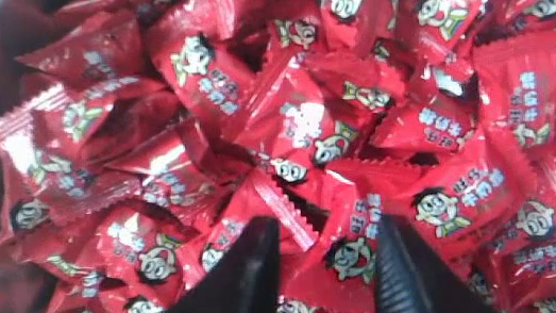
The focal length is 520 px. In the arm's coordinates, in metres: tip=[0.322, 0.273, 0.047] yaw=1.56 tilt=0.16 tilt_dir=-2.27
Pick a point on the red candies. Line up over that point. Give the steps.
Red candies: at (312, 125)
Where the gripper would land: (339, 206)
Gap right in the image ≈ -0.009 m
Gap up in the image ≈ 0.021 m
Image right, in the arm's axes = (cos(yaw), sin(yaw)) = (cos(1.56), sin(1.56)) = (0.011, 1.000)
Image up, in the arm's axes = (-sin(yaw), cos(yaw)) = (-1.000, 0.011)
Move = gap right × image right + gap up × image up = -0.009 × (0.011, 1.000) + 0.021 × (-1.000, 0.011) = (-0.021, -0.009) m
Goal = tip + move = (0.322, 0.273) + (-0.021, -0.009) = (0.301, 0.264) m
Distance to move = √((-0.021)² + (-0.009)²) = 0.023 m
Lined up before the move (within 0.02 m)? 0.023 ≥ 0.02, so no
